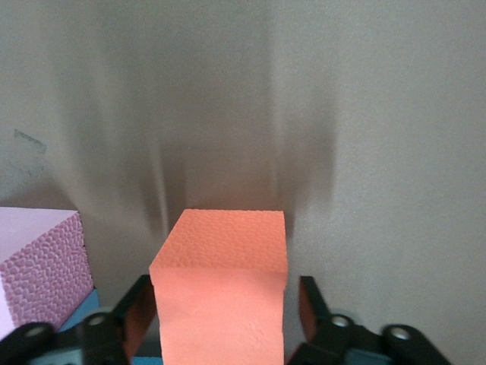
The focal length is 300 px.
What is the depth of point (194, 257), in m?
0.13
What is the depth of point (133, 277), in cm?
20.0
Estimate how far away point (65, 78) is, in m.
0.16
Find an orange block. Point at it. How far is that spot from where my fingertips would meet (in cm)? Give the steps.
Where the fingertips would meet: at (226, 297), depth ≈ 16.4 cm
Orange block: at (218, 270), depth ≈ 12.0 cm
Forward = object depth − fingertip depth = 12.0 − 16.4 = -4.4 cm
Right of the fingertips ≈ -0.1 cm
Down from the fingertips ≈ -2.8 cm
Total distance = √(forward² + right² + down²) = √((-4.4)² + (-0.1)² + (-2.8)²) = 5.2 cm
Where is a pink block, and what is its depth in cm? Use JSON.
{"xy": [44, 269], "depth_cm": 16.0}
